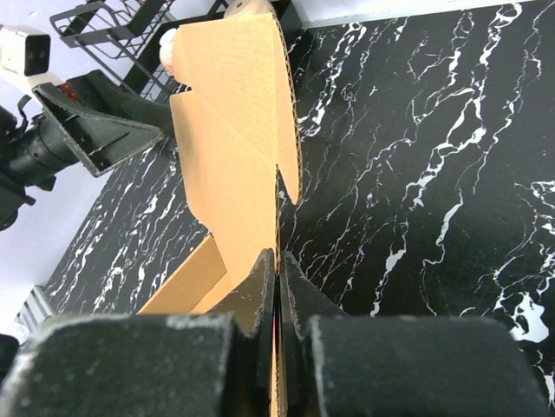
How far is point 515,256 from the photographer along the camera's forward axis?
300mm

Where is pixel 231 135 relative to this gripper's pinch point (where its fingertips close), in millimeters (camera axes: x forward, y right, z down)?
(26, -24, -59)

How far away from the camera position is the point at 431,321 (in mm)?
34

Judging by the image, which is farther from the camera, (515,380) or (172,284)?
(172,284)

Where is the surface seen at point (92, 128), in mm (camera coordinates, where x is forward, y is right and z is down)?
(346, -194, -86)

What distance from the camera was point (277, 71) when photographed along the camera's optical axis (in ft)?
0.40

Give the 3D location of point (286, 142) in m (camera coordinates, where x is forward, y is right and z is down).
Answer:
(0.136, 0.002, -0.028)

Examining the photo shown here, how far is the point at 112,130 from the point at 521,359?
385 millimetres

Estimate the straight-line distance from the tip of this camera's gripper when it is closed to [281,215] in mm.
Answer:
322

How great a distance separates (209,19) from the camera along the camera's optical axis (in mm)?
715

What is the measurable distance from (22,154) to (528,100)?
0.55 metres

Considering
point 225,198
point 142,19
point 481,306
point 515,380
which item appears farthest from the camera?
point 142,19

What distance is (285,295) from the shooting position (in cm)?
9.2

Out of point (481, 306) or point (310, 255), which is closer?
point (481, 306)

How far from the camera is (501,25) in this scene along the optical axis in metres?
0.40

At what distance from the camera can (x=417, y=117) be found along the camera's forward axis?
0.41m

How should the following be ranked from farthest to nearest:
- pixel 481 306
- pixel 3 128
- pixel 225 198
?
pixel 3 128, pixel 481 306, pixel 225 198

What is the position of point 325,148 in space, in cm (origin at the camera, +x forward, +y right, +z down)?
(47.5, 6.2, -8.9)

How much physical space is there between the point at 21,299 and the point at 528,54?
105.5cm

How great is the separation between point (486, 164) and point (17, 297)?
3.198 ft

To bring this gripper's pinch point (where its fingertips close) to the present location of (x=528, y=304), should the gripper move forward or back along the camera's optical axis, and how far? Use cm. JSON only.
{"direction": "forward", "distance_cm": 13.2}

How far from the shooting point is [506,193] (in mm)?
325

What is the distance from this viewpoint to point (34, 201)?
42.4 centimetres

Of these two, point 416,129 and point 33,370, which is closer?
point 33,370

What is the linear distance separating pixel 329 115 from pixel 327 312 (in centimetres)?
45.1

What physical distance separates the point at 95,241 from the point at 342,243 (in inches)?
22.61

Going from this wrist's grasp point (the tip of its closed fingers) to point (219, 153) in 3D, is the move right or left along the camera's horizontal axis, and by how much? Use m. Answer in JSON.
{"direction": "left", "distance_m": 0.034}
